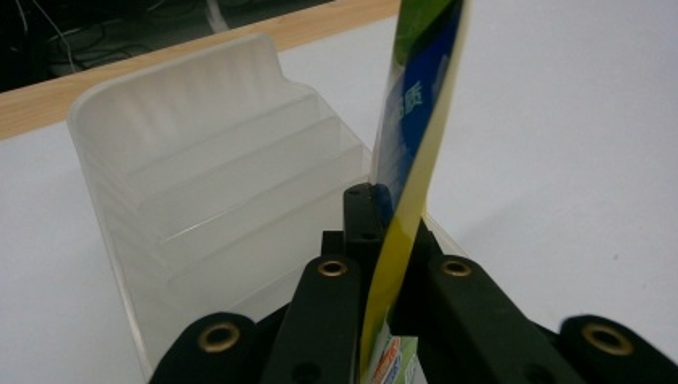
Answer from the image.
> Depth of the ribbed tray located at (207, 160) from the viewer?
The scene depth at the ribbed tray located at (207, 160) is 25.1 cm.
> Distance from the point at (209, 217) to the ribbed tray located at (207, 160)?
A string stretched from the ribbed tray located at (207, 160) to the point at (209, 217) would measure 4.1 cm.
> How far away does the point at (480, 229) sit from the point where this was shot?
The camera sees the point at (480, 229) at a depth of 25.0 cm.
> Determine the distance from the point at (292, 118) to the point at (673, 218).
A string stretched from the point at (292, 118) to the point at (673, 218) would measure 29.6 cm.
